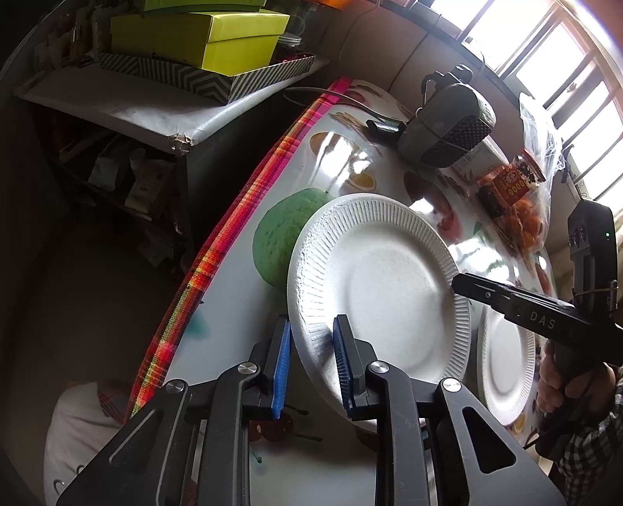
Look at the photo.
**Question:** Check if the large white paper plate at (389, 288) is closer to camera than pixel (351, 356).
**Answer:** no

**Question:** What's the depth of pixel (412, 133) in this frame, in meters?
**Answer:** 0.233 meters

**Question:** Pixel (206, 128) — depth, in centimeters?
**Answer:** 19.2 centimeters

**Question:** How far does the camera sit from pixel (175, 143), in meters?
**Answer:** 0.174 meters

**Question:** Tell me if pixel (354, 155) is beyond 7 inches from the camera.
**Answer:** yes

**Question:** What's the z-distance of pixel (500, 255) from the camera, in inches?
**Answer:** 11.2 inches

